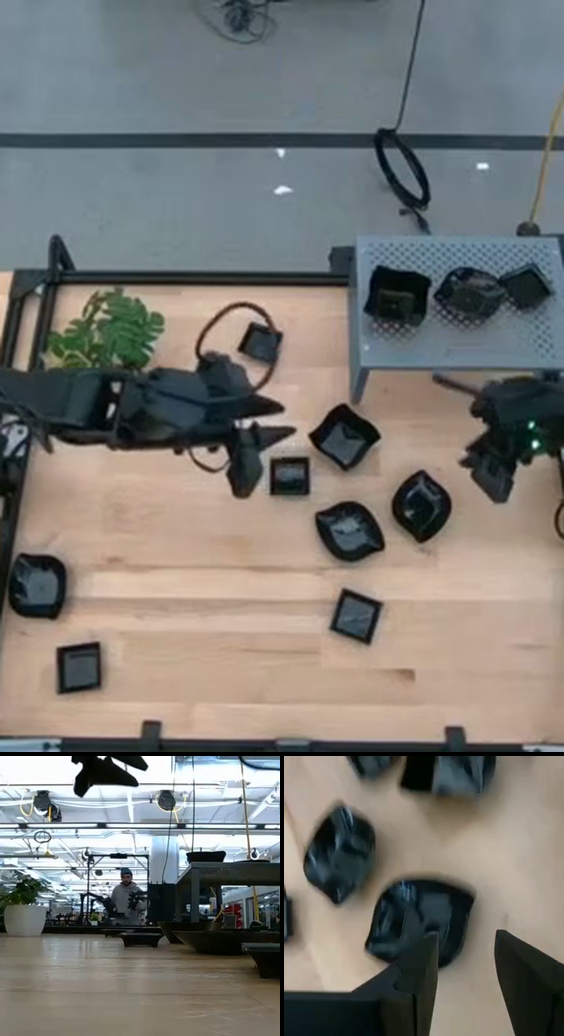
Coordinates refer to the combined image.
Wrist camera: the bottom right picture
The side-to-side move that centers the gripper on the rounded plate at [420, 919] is 0.028 m left.
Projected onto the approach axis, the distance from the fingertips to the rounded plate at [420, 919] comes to 0.103 m.
